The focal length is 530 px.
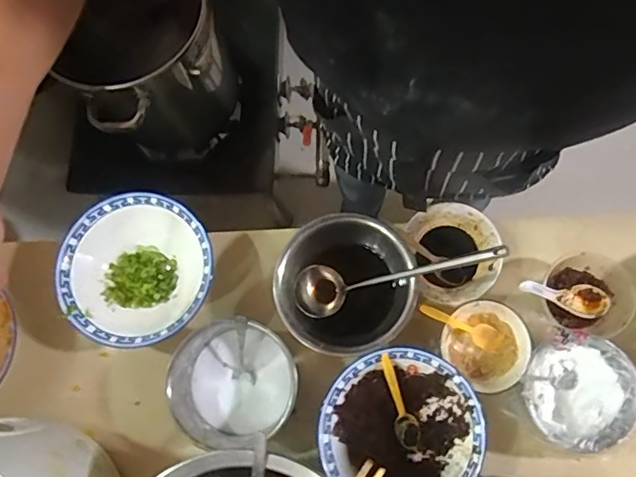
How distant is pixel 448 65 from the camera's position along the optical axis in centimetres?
43.4

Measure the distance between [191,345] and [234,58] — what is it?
2.385 feet

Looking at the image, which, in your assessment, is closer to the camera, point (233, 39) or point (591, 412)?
point (591, 412)

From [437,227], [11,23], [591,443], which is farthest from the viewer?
[437,227]

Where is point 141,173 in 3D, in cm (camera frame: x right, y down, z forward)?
(-39.1, -14.5, 121.7)

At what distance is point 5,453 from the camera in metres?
0.598

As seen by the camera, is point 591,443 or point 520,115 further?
point 591,443

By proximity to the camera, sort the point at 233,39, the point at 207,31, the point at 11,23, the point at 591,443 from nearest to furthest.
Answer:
the point at 11,23, the point at 591,443, the point at 207,31, the point at 233,39

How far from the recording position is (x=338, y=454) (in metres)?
0.624

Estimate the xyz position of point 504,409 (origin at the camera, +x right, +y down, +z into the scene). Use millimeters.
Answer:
(233, 214, 644)

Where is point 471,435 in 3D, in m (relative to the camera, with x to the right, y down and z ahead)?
(0.181, 0.233, 0.613)

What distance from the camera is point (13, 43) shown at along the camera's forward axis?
415mm

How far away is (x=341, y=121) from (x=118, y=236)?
34.0cm

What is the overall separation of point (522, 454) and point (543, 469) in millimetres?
35

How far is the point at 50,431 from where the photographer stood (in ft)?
2.132

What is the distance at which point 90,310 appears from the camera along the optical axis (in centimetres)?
70.2

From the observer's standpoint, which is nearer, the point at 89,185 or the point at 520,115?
the point at 520,115

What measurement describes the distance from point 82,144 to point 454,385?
937mm

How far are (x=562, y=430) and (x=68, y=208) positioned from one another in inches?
40.81

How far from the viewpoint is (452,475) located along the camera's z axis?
0.612m

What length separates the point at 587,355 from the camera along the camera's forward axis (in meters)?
0.649

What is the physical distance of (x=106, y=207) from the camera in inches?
27.97

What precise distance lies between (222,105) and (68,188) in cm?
36.9
